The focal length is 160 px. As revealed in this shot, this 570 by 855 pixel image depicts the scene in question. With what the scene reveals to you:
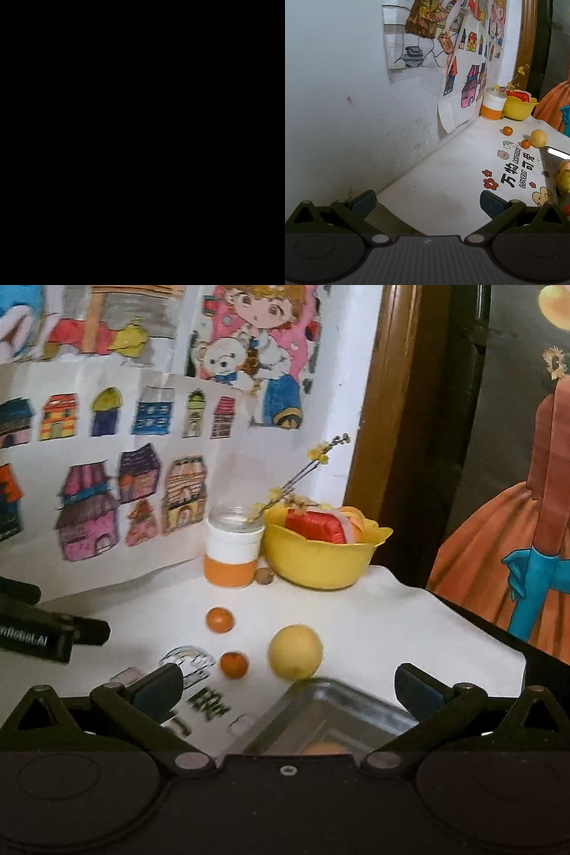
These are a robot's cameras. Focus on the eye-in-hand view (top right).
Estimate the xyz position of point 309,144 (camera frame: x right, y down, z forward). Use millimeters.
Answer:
(-108, 0, 121)

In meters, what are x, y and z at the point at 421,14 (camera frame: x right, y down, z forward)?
(-0.007, -0.169, 0.165)

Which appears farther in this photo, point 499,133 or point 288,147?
point 499,133

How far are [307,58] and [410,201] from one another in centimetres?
21.7

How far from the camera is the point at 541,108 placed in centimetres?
80.3

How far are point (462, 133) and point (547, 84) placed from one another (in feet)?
2.46

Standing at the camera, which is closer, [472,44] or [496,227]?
[496,227]

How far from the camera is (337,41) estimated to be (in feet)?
0.34

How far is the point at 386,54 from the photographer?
155 millimetres

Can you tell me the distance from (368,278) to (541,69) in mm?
1067

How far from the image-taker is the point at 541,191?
0.864ft

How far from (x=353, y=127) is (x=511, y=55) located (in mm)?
779

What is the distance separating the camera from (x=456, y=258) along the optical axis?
0.04m

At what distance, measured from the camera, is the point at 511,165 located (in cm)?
33.3

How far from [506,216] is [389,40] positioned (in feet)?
0.62

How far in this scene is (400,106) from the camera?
0.21 m

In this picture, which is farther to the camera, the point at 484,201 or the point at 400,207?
the point at 400,207

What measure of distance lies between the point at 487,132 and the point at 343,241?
1.536ft

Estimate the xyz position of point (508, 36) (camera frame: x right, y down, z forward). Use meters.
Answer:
(0.380, -0.511, 0.582)

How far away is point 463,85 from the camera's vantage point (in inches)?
13.50

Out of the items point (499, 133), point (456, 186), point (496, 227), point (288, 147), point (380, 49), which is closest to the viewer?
point (496, 227)

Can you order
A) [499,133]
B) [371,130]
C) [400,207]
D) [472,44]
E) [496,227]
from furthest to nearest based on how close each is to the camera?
[499,133]
[472,44]
[400,207]
[371,130]
[496,227]

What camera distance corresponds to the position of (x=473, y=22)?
0.899ft
